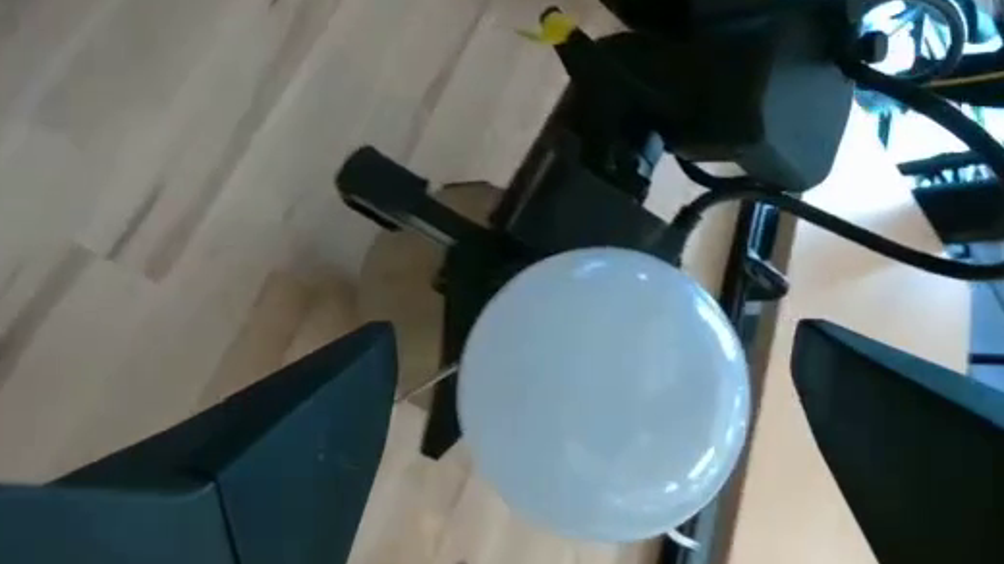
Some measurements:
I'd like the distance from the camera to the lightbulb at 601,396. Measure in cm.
13.3 cm

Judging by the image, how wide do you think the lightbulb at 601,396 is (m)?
0.065 m

